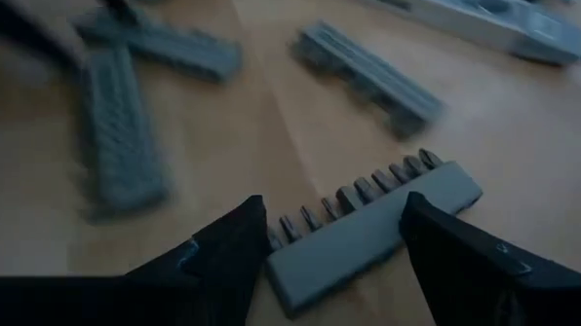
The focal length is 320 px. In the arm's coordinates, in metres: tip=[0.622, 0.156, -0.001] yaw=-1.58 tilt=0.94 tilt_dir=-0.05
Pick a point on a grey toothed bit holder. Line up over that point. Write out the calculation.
Grey toothed bit holder: at (372, 223)
Where the gripper would land: (331, 215)
Error right in the image ≈ 0.013 m
Error up in the image ≈ -0.005 m
Image right, in the arm's axes = (cos(yaw), sin(yaw)) = (cos(-1.58), sin(-1.58)) = (-0.009, -1.000)
Image up, in the arm's axes = (-sin(yaw), cos(yaw)) = (1.000, -0.009)
Move = error right × image right + error up × image up = 0.013 × (-0.009, -1.000) + (-0.005) × (1.000, -0.009) = (-0.005, -0.013) m
New position = tip + move = (0.622, 0.156) + (-0.005, -0.013) = (0.617, 0.143) m
Length of the move = √((-0.005)² + (-0.013)²) = 0.014 m
Already lined up (within 0.02 m)? 0.014 < 0.02, so yes
